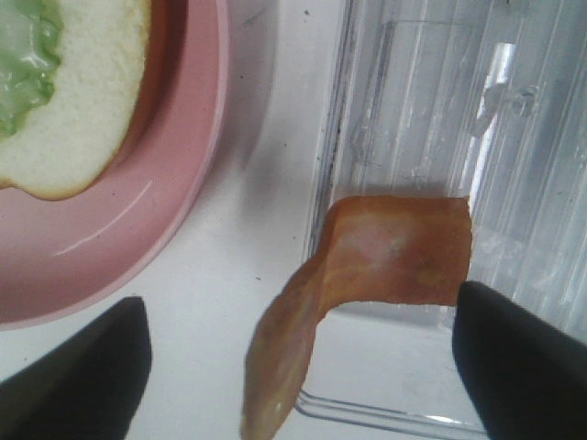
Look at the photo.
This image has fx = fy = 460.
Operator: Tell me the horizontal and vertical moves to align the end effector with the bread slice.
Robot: Translate 7.2 cm left and 3.9 cm up.
